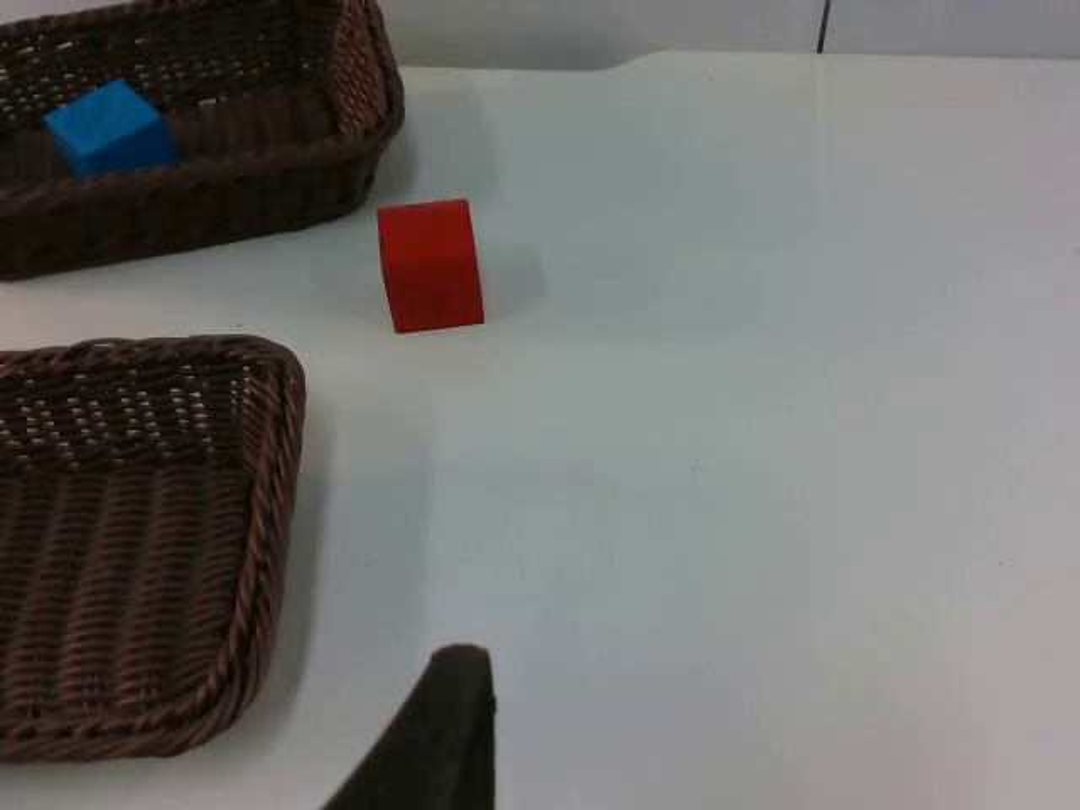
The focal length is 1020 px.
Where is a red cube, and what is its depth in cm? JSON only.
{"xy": [431, 264], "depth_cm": 52.5}
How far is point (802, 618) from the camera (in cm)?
43.4
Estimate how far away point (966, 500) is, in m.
0.469
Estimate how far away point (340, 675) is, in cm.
42.8
